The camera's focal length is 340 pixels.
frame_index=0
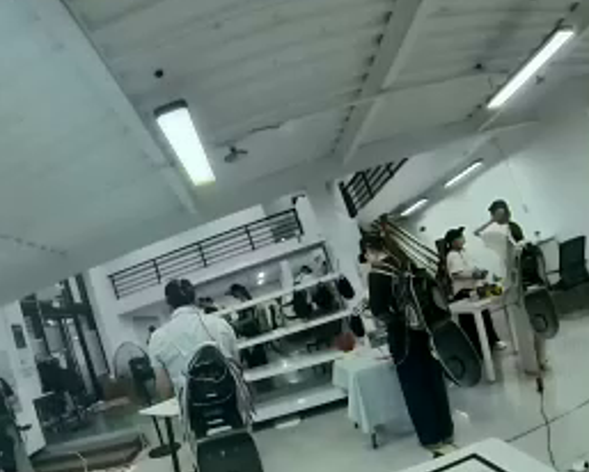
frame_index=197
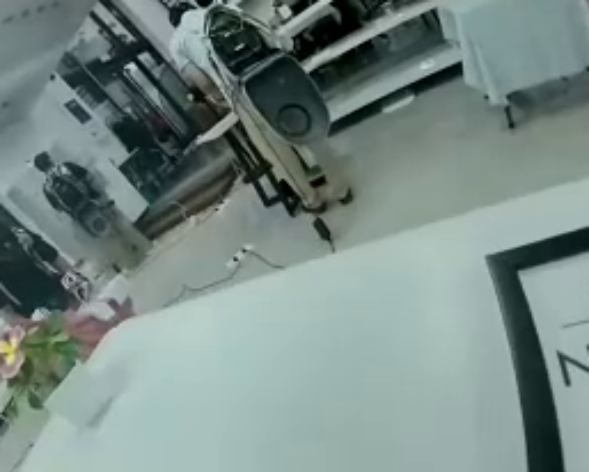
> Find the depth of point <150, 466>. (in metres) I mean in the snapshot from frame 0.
2.94 meters.
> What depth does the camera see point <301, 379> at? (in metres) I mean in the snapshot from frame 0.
It's about 4.54 meters away.
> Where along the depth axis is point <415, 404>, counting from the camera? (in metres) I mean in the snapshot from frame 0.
About 2.36 meters from the camera.
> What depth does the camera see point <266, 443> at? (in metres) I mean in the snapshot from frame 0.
Close to 3.09 meters.
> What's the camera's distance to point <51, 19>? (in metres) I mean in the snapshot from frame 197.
The camera is 3.11 meters from point <51, 19>.
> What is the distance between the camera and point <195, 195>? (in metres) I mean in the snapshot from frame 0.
4.31 meters.
